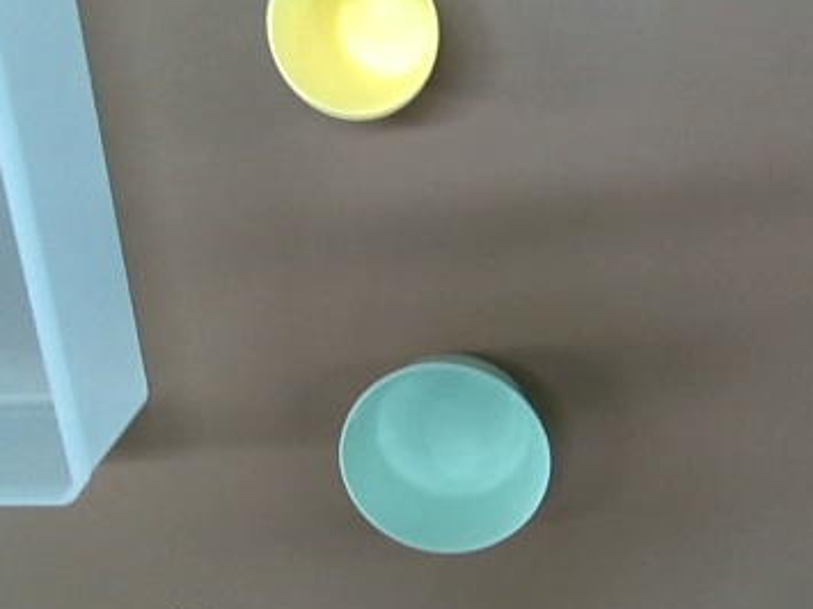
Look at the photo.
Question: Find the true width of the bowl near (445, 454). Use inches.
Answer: 4.7 inches

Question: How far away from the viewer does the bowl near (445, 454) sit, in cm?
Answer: 55.6 centimetres

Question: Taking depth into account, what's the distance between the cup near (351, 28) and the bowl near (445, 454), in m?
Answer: 0.259 metres

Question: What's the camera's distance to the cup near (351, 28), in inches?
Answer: 18.5 inches

